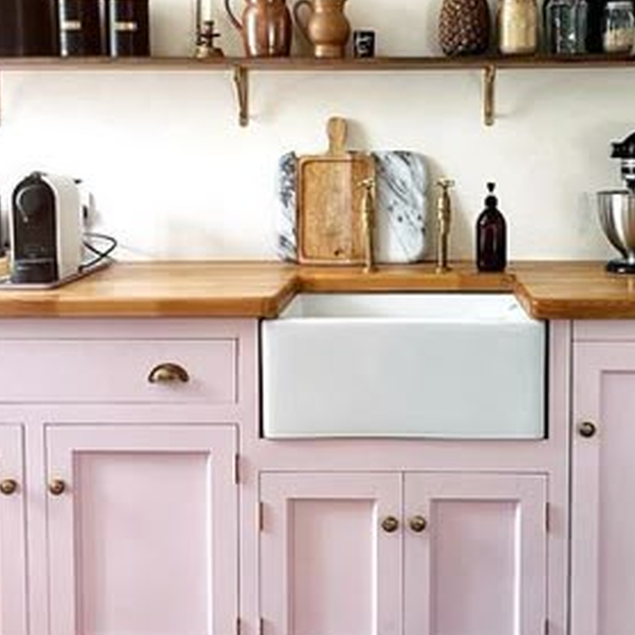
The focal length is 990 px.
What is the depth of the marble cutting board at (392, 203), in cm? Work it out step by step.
Endpoints: (276, 206), (430, 206)
Physical span ≈ 40.1 cm
Span in the image = 430 - 276 = 154 px
Depth = focal length * physical span / span in the image = 990 * 40.1 / 154 = 257.8 cm
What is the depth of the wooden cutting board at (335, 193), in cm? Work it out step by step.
Endpoints: (336, 117), (334, 267)
Physical span ≈ 38.9 cm
Span in the image = sqrt((336 - 334)^2 + (267 - 117)^2) = 150 px
Depth = focal length * physical span / span in the image = 990 * 38.9 / 150 = 256.7 cm
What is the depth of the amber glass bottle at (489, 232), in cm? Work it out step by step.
Endpoints: (491, 182), (490, 273)
Physical span ≈ 22.6 cm
Span in the image = sqrt((491 - 490)^2 + (273 - 182)^2) = 91 px
Depth = focal length * physical span / span in the image = 990 * 22.6 / 91 = 245.9 cm
